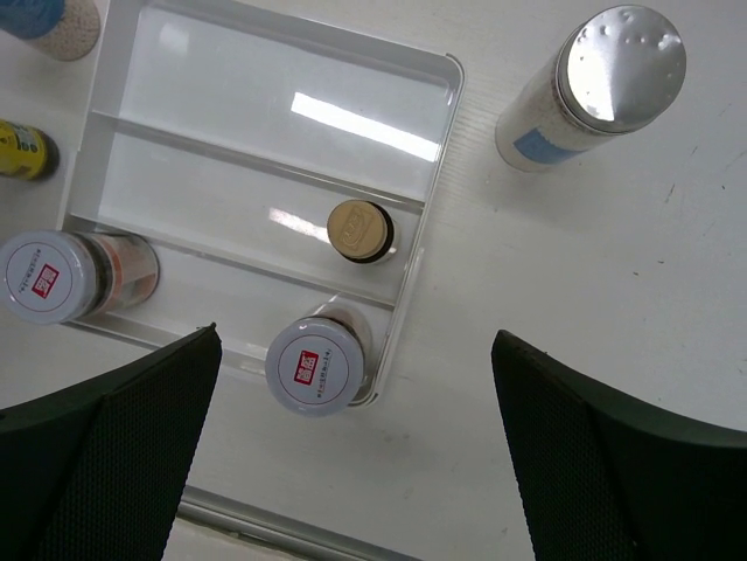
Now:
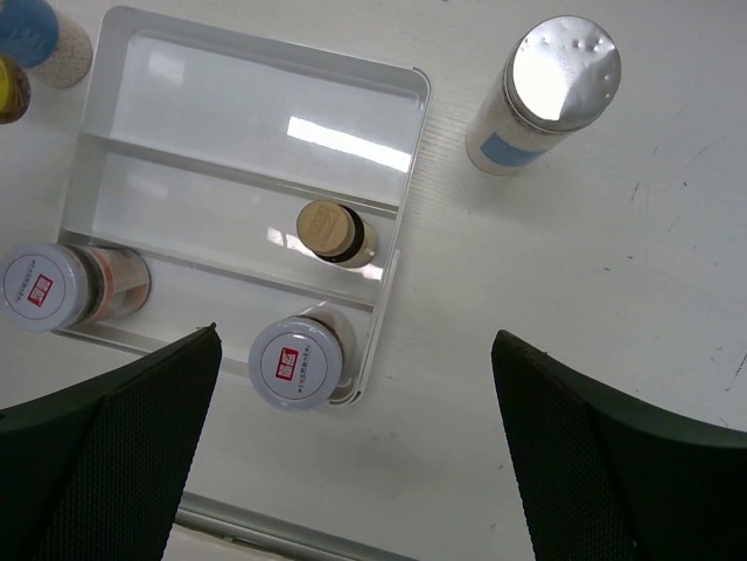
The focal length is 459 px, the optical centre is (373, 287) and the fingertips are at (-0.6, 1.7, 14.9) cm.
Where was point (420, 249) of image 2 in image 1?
[443, 246]
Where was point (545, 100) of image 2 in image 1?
[600, 98]
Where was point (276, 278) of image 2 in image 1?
[291, 272]
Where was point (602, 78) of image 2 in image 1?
[665, 77]
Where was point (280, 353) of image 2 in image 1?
[299, 356]
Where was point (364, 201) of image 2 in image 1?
[388, 195]
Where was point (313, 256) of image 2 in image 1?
[334, 253]
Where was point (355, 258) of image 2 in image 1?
[381, 259]
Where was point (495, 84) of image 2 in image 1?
[540, 76]
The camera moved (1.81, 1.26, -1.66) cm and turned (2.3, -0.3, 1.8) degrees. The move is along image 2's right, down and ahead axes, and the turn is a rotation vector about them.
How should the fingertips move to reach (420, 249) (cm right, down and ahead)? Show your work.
Match in image 1: (443, 246)
Lens distortion: small
Corrected for the turn = (443, 246) rotated by (-2.3, 0.3, -1.8) degrees = (444, 262)
Parallax in x = 444 - 420 = 24 px
Pixels from centre = 444 - 373 = 71 px
Depth = (focal length * move right - pixels from centre * move ahead) / parallax = (459 * 1.81 - 71 * (-1.66)) / 24 = (830.79 - (-117.86)) / 24 = 948.65 / 24 = 39.5 cm
Right of the camera = (x - centre x) * depth / focal length = (420 - 373) * 39.5 / 459 = 4.0 cm
Down from the camera = (y - centre y) * depth / focal length = (249 - 287) * 39.5 / 459 = -3.3 cm
From the fingertips = (right, down, depth) - fingertips = (4.0, -3.3, 39.5) - (-0.6, 1.7, 14.9) = (4.6, -5.0, 24.6) cm
Between the fingers? no
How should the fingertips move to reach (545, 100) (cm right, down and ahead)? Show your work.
Match in image 1: (600, 98)
Lens distortion: small
Corrected for the turn = (600, 98) rotated by (-2.3, 0.3, -1.8) degrees = (594, 112)
Parallax in x = 594 - 545 = 49 px
Pixels from centre = 594 - 373 = 221 px
Depth = (focal length * move right - pixels from centre * move ahead) / parallax = (459 * 1.81 - 221 * (-1.66)) / 49 = (830.79 - (-366.86)) / 49 = 1197.65 / 49 = 24.4 cm
Right of the camera ≈ 9.3 cm
Down from the camera ≈ -10.1 cm
From the fingertips = (right, down, depth) - fingertips = (9.3, -10.1, 24.4) - (-0.6, 1.7, 14.9) = (9.9, -11.8, 9.5) cm
Between the fingers? no
